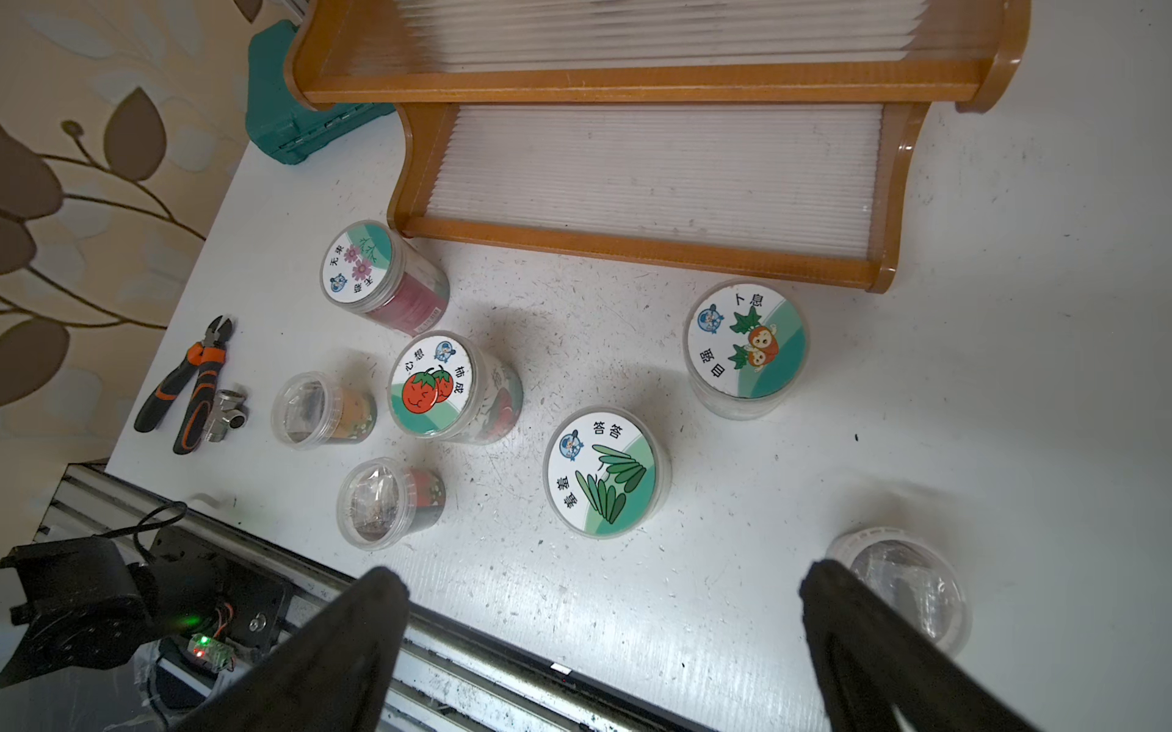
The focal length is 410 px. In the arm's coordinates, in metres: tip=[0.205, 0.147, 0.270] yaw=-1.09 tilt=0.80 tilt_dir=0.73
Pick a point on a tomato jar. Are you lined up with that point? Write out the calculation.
Tomato jar: pixel (430, 387)
Spot straight below the gripper: (676, 523)
Offset right in the picture: about -0.185 m
Offset up in the picture: about 0.098 m
Picture right, in the arm's axes = (cos(yaw), sin(yaw)) = (cos(-1.09), sin(-1.09)) = (0.462, -0.887)
Picture up, in the arm's axes = (-sin(yaw), cos(yaw)) = (0.887, 0.462)
Move = offset right * picture right + offset up * picture up = -0.185 * (0.462, -0.887) + 0.098 * (0.887, 0.462) = (0.001, 0.209) m
New position = tip + move = (0.205, 0.147) + (0.001, 0.209) = (0.206, 0.356) m
Distance to move = sqrt(0.001^2 + 0.209^2) = 0.209 m
Lined up (within 0.02 m)? 0.209 >= 0.02, so no
